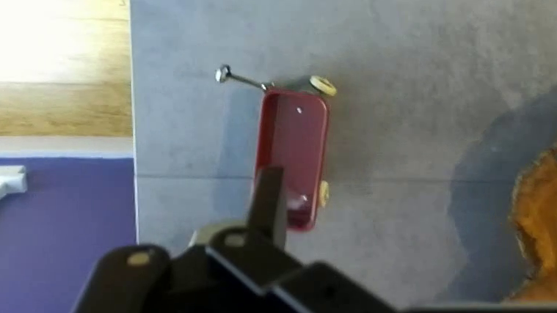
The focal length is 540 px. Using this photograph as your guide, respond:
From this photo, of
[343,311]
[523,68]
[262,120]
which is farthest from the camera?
[523,68]

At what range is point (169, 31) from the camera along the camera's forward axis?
1.275ft

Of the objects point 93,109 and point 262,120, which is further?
point 93,109

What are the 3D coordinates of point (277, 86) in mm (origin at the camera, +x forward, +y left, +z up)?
(407, 0, 53)

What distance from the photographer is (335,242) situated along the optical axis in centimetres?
46.1

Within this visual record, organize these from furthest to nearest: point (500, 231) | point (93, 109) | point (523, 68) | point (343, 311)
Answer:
point (93, 109) → point (500, 231) → point (523, 68) → point (343, 311)

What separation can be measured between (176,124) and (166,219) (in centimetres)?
8.1

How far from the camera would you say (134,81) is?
0.401 m

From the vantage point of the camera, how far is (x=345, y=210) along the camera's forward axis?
45.0 centimetres

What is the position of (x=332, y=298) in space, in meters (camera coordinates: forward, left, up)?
(0.091, -0.009, -0.024)

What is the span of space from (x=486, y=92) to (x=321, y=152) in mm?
148

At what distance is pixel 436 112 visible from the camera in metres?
0.421

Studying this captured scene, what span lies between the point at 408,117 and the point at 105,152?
76.4 cm

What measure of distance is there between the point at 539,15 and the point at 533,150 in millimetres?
114

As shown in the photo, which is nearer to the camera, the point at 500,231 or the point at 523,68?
the point at 523,68

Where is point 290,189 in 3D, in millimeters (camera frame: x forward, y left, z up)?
(404, -10, -24)

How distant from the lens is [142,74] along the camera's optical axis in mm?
399

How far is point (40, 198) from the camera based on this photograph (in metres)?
0.872

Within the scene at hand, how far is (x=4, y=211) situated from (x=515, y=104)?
728mm

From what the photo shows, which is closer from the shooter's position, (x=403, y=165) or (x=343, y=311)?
(x=343, y=311)

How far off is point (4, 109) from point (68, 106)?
12.6cm

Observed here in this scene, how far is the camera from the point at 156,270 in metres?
0.108

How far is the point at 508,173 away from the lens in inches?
17.56
